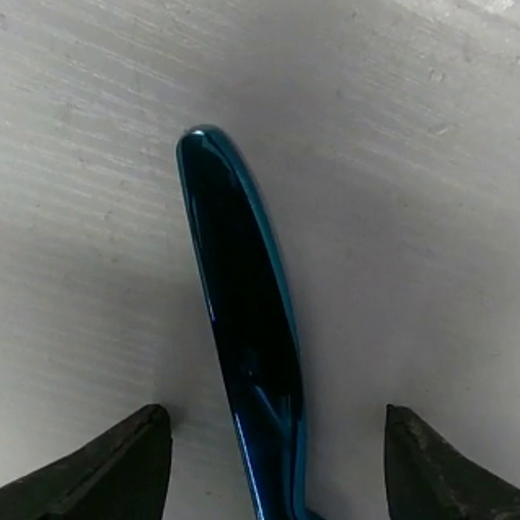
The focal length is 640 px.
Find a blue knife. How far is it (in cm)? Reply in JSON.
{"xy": [248, 315], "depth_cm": 13.1}
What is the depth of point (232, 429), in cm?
14.9
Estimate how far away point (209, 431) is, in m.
0.150
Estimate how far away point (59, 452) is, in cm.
15.3
